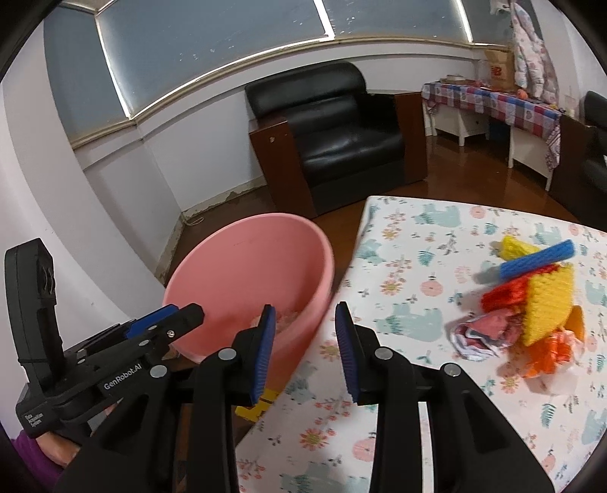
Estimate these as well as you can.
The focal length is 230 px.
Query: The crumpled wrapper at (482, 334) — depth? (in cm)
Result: About 15 centimeters.
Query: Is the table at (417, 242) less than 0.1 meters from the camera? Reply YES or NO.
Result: NO
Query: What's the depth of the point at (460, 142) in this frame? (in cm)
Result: I'd say 151 centimeters.
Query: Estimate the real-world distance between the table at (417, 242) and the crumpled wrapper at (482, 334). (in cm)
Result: Estimated: 14 centimeters.
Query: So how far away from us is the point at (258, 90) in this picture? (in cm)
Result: It's 125 centimeters away.
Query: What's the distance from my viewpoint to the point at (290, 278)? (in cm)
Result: It's about 40 centimeters away.
